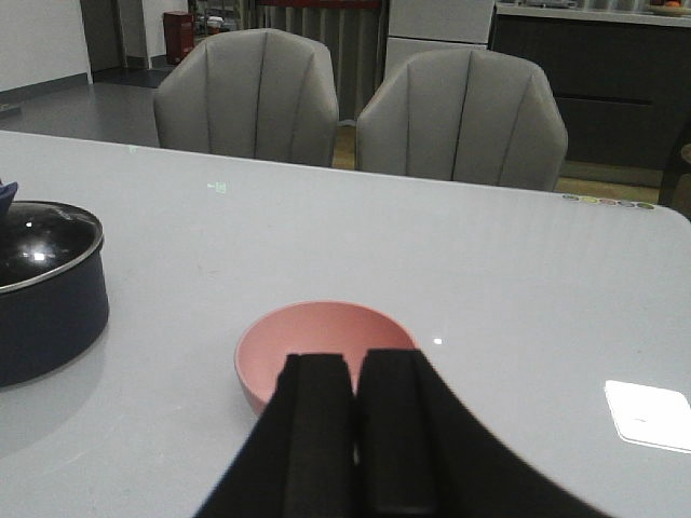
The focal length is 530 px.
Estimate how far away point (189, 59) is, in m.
1.384
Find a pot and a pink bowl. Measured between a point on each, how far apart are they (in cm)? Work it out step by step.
Pot: pixel (54, 299), depth ≈ 41.5 cm
Pink bowl: pixel (320, 326), depth ≈ 44.9 cm
Difference across the image ≈ 20.6 cm
Depth difference = 44.9 − 41.5 = 3.4 cm
Distance = √(difference across the image² + depth difference²) = √(20.6² + 3.4²) = 20.9 cm
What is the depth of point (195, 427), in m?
0.399
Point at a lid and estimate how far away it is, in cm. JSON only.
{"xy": [46, 236], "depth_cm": 46.9}
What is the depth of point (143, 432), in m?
0.393
